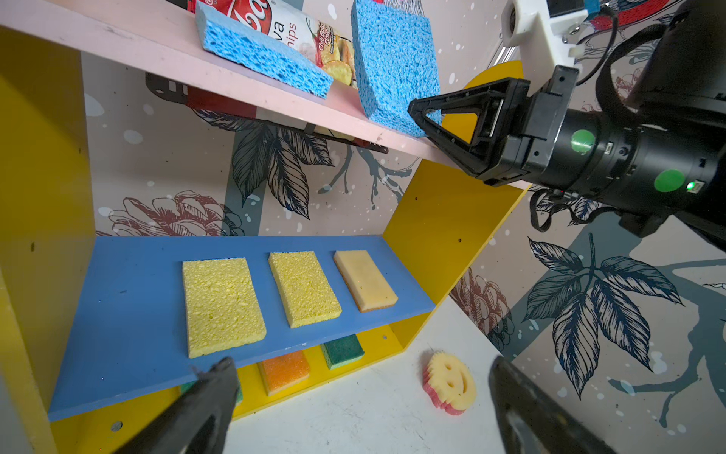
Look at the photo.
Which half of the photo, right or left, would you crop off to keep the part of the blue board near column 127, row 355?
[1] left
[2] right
2
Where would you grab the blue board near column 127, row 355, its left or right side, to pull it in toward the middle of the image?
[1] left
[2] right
2
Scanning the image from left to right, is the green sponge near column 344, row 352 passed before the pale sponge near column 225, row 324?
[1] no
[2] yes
1
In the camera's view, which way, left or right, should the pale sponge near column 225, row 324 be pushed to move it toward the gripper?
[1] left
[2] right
2
